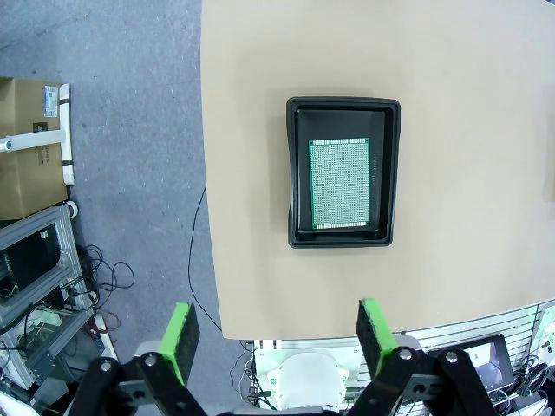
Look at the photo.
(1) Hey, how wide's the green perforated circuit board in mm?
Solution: about 80mm
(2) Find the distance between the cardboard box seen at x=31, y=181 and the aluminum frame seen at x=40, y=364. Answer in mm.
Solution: about 766mm
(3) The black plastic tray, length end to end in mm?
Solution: about 188mm
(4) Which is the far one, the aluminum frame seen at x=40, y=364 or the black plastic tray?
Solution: the aluminum frame
